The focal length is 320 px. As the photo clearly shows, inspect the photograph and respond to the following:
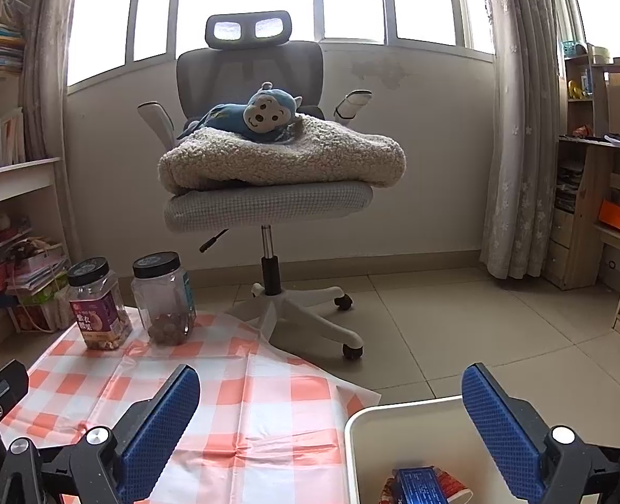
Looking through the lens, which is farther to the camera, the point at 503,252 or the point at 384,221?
the point at 384,221

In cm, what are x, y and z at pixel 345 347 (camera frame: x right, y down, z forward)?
(10.2, 27.4, 90.1)

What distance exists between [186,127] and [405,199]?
3.212 feet

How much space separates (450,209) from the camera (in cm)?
144.1

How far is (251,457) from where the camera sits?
31.9 cm

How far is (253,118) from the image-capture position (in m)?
0.671

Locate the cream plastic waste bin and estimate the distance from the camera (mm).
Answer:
(365, 461), 384 mm

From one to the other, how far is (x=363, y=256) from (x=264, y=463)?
4.065 feet

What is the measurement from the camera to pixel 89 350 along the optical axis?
1.756ft

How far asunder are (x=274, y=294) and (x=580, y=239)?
1.368 m

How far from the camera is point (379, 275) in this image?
4.877ft

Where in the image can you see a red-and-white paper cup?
[452, 488]

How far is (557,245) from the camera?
119.3 cm

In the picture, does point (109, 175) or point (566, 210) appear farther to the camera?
point (109, 175)

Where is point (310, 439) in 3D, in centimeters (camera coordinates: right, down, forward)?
(-0.2, 22.6, 34.5)

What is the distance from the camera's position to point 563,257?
1163mm

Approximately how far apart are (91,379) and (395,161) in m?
0.772

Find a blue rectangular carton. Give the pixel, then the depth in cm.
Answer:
[420, 500], 31.4 cm

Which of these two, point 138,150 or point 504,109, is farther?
point 138,150

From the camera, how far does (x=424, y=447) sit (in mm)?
383
